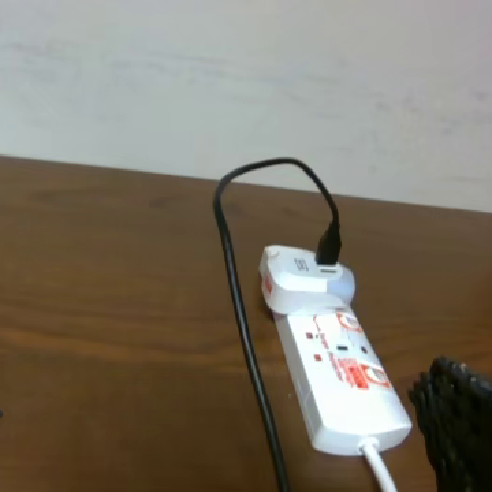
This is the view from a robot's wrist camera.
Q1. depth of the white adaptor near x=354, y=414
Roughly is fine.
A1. Roughly 0.27 meters from the viewpoint.

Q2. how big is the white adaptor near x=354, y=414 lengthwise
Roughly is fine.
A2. My estimate is 0.16 meters.

